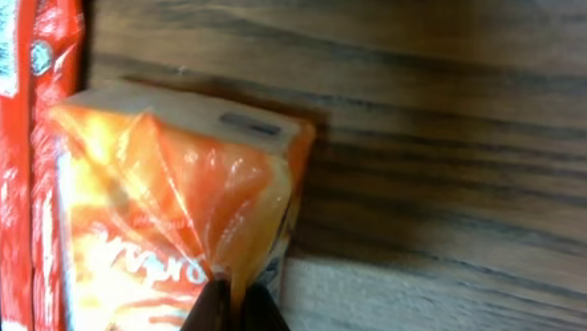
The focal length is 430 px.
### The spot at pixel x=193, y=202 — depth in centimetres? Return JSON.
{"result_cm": 8.5}

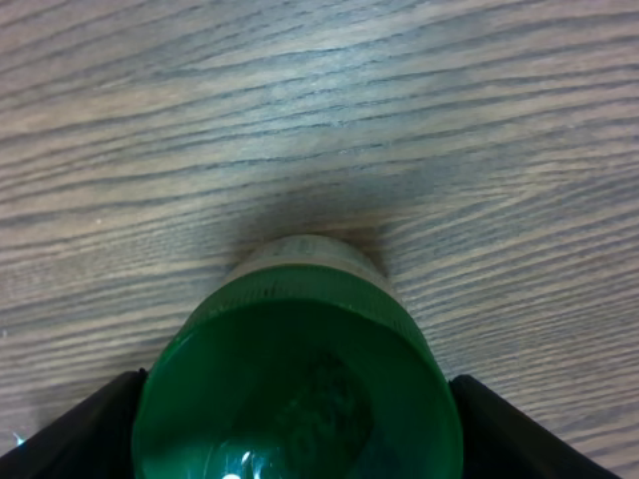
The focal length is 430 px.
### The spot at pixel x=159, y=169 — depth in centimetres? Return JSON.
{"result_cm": 15.9}

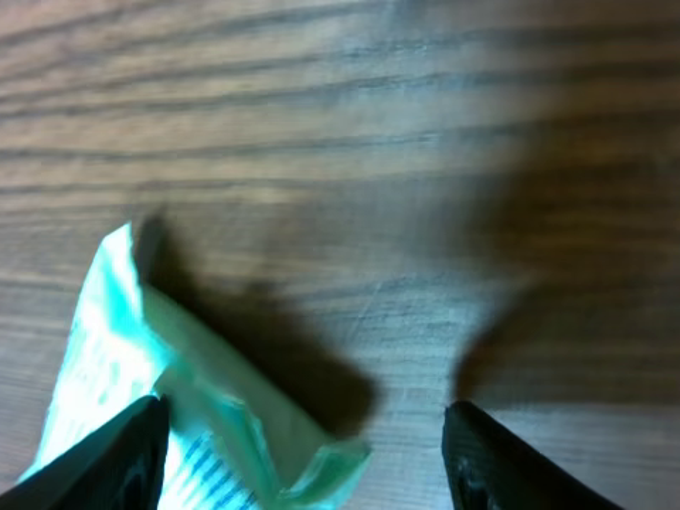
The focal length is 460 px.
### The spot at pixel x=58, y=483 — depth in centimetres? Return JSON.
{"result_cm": 5.8}

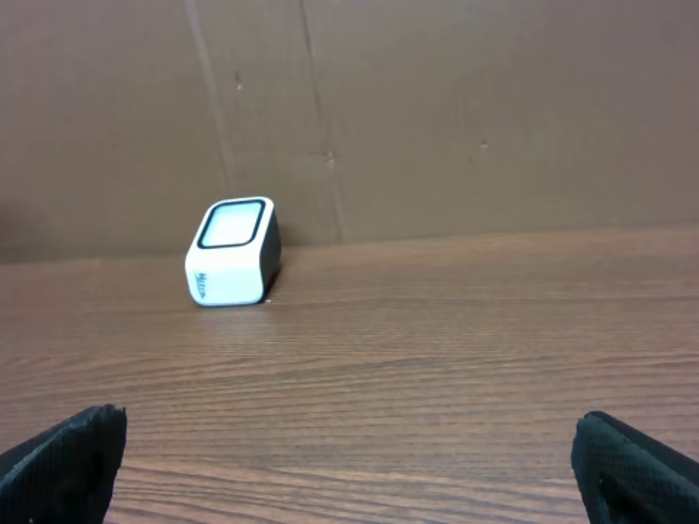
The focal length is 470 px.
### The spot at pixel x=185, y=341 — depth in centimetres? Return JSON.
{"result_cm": 48.2}

